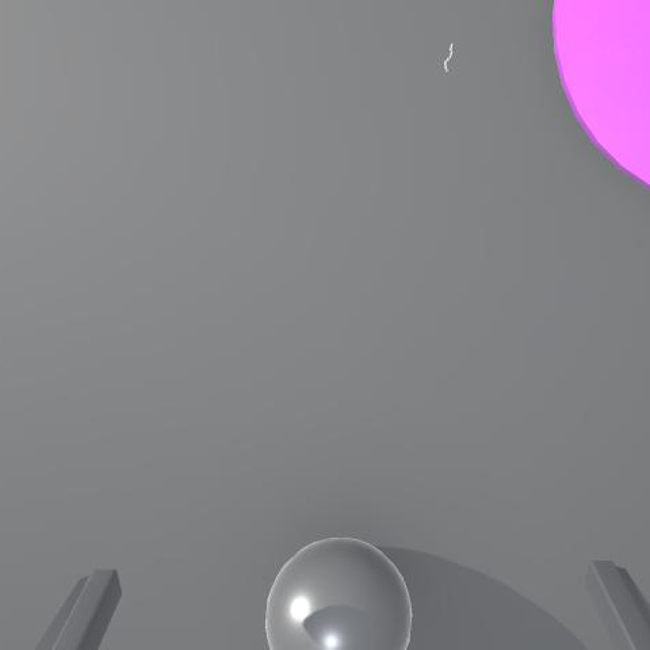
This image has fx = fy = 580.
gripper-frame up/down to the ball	0.8 in down
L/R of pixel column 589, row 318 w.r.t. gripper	right
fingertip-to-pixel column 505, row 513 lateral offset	1.7 in right
